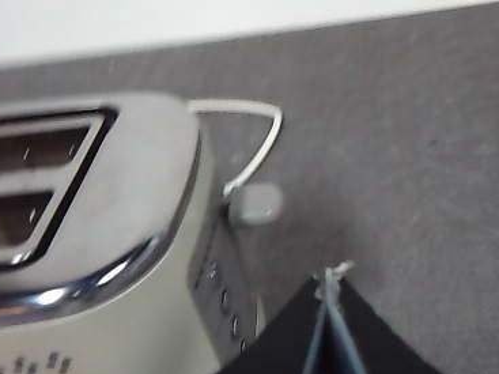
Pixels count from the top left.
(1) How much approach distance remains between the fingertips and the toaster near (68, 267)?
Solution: approximately 9.0 centimetres
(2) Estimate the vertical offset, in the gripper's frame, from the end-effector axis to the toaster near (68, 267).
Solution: down: 4.7 centimetres
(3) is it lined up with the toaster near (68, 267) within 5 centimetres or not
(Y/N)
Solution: N
